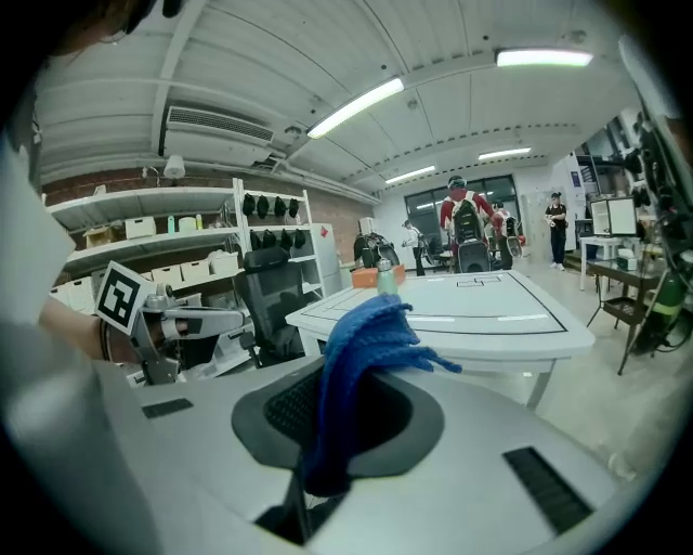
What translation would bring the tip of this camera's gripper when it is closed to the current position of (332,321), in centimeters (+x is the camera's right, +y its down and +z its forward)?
(-3.0, 8.2, 36.6)

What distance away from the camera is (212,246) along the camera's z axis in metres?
1.706

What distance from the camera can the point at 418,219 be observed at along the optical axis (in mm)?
4944

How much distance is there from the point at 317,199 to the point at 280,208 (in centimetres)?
182.1

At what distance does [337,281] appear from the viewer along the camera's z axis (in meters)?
2.770

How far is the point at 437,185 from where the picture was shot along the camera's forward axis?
4287mm

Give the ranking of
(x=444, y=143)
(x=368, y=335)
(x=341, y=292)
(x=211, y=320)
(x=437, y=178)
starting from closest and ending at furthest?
1. (x=368, y=335)
2. (x=211, y=320)
3. (x=341, y=292)
4. (x=444, y=143)
5. (x=437, y=178)

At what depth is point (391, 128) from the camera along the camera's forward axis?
2.148m

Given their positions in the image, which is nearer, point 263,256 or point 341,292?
point 341,292

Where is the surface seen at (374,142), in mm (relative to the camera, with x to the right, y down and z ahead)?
(534, -2484, 2542)

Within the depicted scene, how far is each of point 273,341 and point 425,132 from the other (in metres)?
3.830

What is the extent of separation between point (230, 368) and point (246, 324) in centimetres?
45.1

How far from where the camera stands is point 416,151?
2.888 metres

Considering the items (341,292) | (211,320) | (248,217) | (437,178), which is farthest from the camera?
(437,178)

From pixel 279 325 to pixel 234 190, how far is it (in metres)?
1.472

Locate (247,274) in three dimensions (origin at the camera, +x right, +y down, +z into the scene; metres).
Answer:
(-0.735, -0.006, 1.121)

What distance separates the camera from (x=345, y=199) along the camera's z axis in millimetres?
4326

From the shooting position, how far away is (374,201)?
16.515ft

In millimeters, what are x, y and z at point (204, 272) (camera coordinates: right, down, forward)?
(-1301, -27, 1232)

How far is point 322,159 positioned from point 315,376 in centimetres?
373.6

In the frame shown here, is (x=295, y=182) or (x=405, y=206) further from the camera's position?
(x=405, y=206)

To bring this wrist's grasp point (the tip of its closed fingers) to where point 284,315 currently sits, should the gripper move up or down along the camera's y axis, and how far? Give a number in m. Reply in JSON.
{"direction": "down", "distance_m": 0.264}

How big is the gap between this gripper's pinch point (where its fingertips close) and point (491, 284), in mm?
625

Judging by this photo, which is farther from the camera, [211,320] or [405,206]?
[405,206]

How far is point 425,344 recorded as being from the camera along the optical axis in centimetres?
27.5

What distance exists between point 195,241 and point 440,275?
210.6 centimetres

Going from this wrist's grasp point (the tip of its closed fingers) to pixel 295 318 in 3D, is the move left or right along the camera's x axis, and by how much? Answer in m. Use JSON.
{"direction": "left", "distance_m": 0.171}
